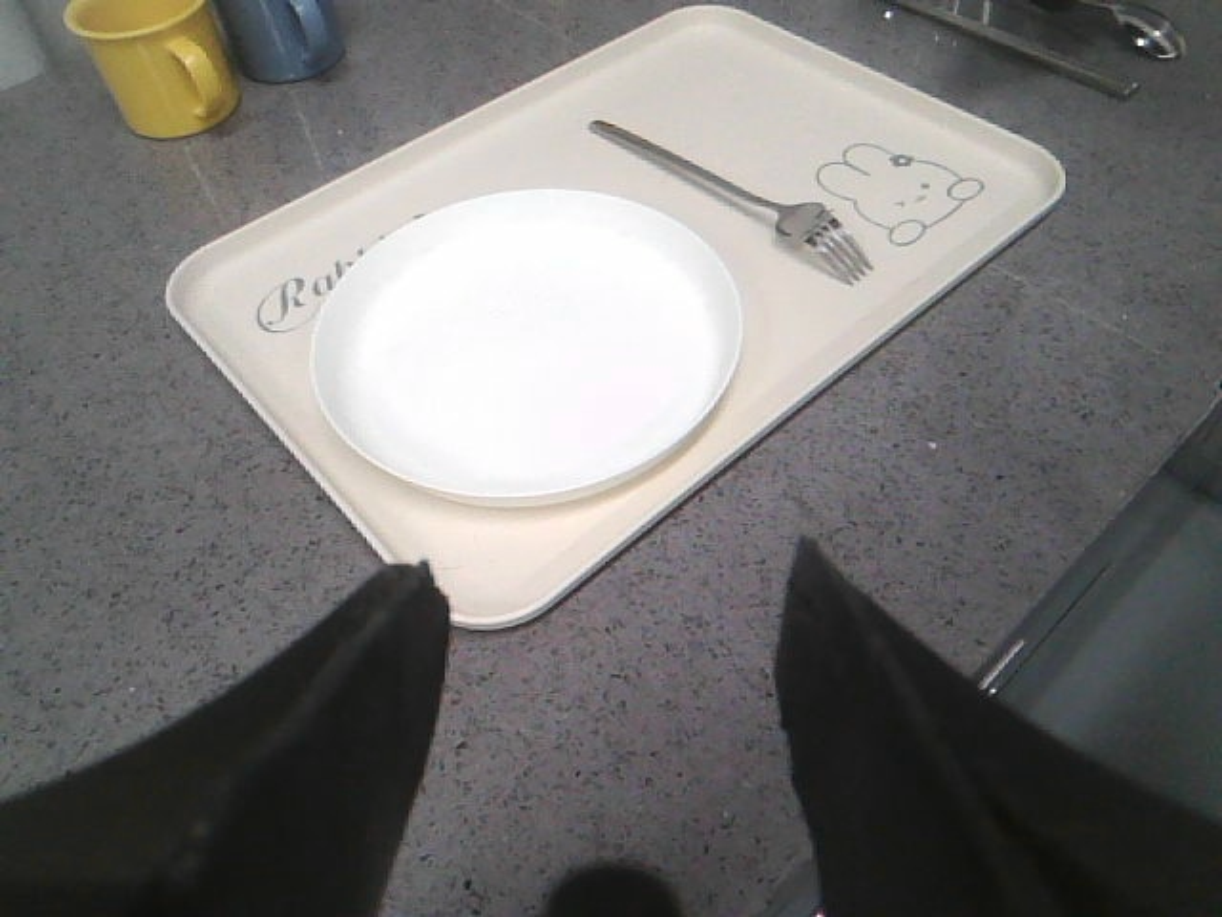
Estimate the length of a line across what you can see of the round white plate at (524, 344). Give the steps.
Actual span ≈ 18.1 cm
Opposite edges: (314, 346), (739, 346)
Span in pixels = 739 − 314 = 425 px
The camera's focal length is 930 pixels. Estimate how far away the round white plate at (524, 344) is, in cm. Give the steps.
Depth = focal length × actual span / span in pixels = 930 × 18.1 / 425 = 39.6 cm
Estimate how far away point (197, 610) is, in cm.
34.5
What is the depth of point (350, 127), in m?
0.544
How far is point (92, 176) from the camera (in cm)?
52.8
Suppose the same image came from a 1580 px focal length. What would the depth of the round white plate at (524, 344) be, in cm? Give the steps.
Depth = focal length × actual span / span in pixels = 1580 × 18.1 / 425 = 67.3 cm
